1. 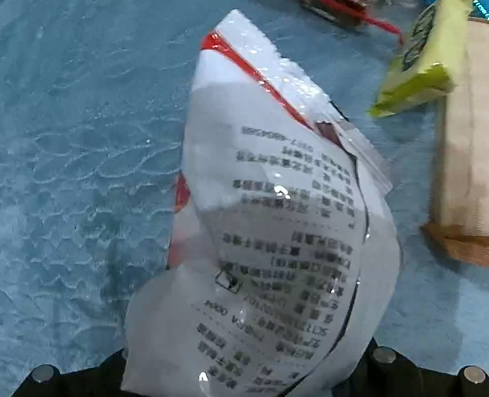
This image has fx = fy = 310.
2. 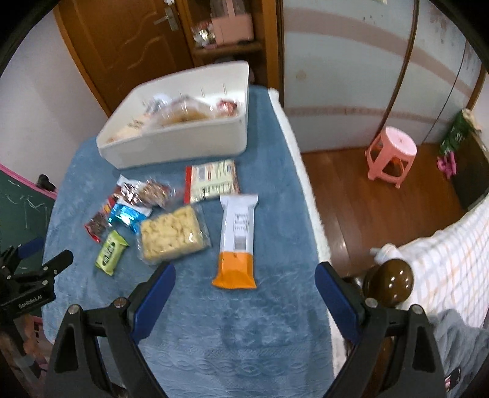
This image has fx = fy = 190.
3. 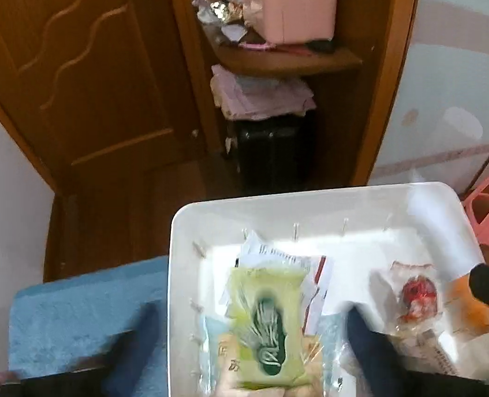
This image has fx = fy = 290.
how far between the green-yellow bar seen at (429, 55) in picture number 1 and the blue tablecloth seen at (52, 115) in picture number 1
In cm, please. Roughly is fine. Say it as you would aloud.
seventeen centimetres
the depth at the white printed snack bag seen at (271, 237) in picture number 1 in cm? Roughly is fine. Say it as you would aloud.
six centimetres
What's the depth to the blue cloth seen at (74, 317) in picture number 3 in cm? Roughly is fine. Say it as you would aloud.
thirty centimetres
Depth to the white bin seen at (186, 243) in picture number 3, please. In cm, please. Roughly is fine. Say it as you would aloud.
twenty-nine centimetres
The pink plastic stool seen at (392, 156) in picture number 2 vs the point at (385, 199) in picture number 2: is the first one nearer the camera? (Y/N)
Y
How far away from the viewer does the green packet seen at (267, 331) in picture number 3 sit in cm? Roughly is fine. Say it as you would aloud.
twenty-four centimetres
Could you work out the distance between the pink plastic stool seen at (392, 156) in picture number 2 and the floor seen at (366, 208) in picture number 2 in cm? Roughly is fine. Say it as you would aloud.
thirty-six centimetres
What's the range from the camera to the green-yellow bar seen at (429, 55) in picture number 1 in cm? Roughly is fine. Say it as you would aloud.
nine centimetres
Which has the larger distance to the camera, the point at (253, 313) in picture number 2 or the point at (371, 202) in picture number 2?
the point at (371, 202) in picture number 2
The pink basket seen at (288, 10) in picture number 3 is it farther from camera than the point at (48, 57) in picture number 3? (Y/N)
N
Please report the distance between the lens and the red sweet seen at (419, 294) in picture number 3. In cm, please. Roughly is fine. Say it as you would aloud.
twenty-six centimetres
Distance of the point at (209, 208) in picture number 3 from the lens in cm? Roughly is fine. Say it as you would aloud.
twenty-nine centimetres
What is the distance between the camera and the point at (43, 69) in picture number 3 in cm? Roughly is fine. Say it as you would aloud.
eighty-two centimetres
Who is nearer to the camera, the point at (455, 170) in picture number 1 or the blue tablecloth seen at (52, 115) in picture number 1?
the point at (455, 170) in picture number 1
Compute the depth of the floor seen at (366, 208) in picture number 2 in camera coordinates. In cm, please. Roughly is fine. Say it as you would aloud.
ninety-four centimetres
